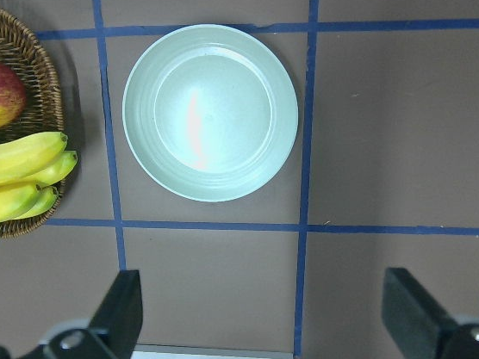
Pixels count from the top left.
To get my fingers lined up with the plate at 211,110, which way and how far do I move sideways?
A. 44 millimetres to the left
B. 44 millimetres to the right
A
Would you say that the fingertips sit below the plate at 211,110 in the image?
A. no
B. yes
B
